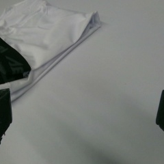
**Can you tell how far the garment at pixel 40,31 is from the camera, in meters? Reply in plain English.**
Measured from the camera, the garment at pixel 40,31 is 0.286m away.

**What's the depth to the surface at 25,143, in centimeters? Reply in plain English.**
The surface at 25,143 lies at roughly 15.3cm from the camera.

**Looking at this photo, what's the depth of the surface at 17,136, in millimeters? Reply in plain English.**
From where the picture was taken, the surface at 17,136 is about 158mm away.

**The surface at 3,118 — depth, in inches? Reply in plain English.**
The surface at 3,118 appears at a camera distance of 2.9in.

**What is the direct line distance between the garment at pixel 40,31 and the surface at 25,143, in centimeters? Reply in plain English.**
The surface at 25,143 lies at a distance from the garment at pixel 40,31 of about 21.4cm.

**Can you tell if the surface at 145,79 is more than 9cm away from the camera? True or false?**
true

